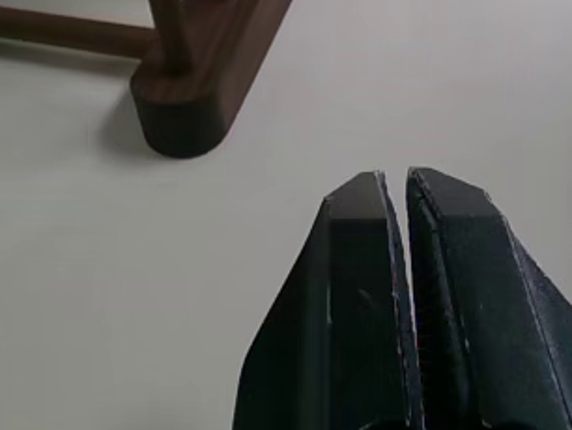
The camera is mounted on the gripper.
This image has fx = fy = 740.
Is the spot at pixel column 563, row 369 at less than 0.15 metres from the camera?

Yes.

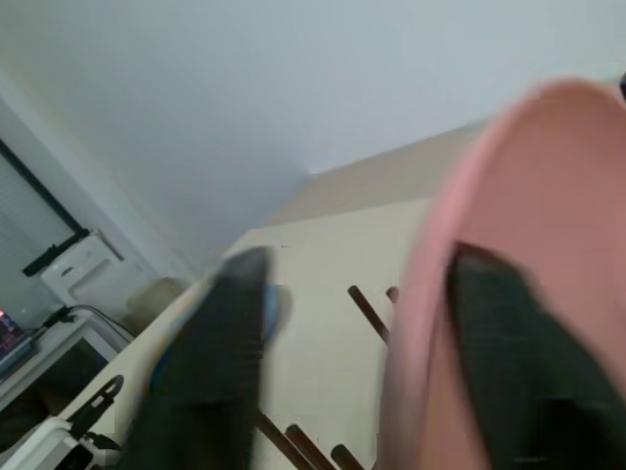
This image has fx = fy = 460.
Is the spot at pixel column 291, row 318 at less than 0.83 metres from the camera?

Yes.

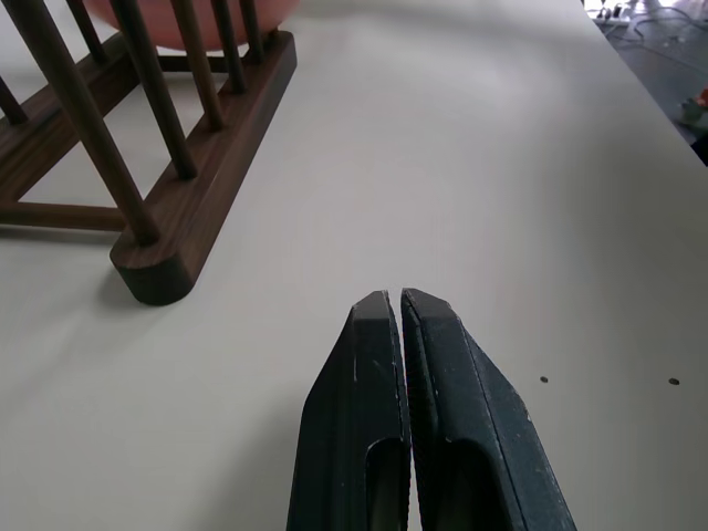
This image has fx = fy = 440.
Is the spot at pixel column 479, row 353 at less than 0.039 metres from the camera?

No.

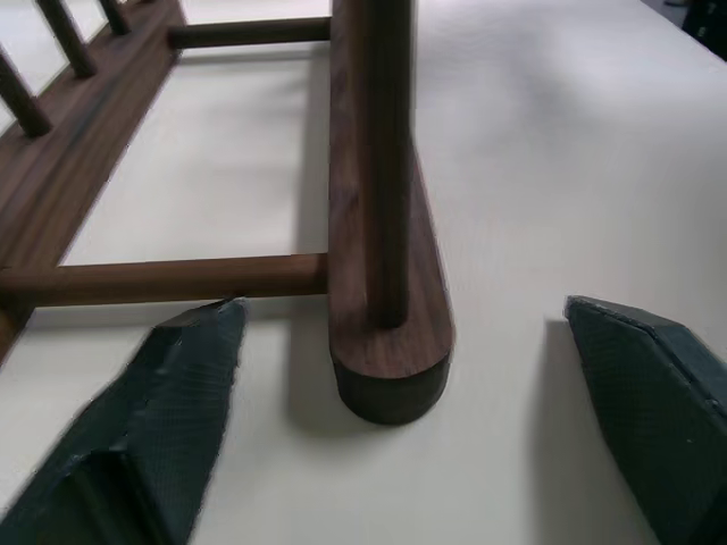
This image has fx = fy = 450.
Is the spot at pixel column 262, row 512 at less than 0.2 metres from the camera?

Yes.

